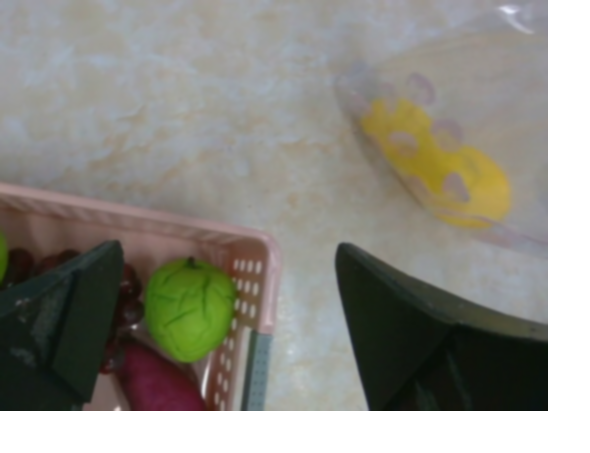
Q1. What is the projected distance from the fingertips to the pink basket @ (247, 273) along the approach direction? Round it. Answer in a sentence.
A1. The forward offset of the pink basket @ (247, 273) from the gripper's fingertips along the approach axis is 0.05 m.

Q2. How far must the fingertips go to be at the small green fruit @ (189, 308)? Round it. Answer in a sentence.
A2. Measured at the fingertips, my distance to the small green fruit @ (189, 308) is 0.11 m.

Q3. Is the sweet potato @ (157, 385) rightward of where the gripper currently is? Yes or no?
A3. no

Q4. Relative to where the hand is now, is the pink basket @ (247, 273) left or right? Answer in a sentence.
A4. To grasp the pink basket @ (247, 273), the jaws have to slide right.

